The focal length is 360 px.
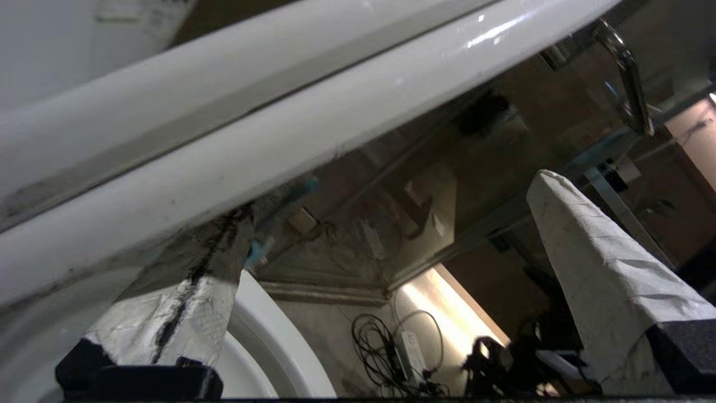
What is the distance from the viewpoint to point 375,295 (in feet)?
4.661

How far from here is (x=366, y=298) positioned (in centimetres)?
137.8

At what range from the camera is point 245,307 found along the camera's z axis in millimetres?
522

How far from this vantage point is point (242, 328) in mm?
531

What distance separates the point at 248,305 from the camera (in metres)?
0.524

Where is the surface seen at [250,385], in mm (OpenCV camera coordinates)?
(-158, 263, 540)

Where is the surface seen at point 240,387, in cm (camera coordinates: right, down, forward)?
(-17.4, 26.8, 54.3)

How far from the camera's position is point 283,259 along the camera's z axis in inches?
40.11

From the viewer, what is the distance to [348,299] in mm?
1313

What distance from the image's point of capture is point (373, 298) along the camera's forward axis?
1.403 meters

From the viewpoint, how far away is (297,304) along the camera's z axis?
3.789 ft
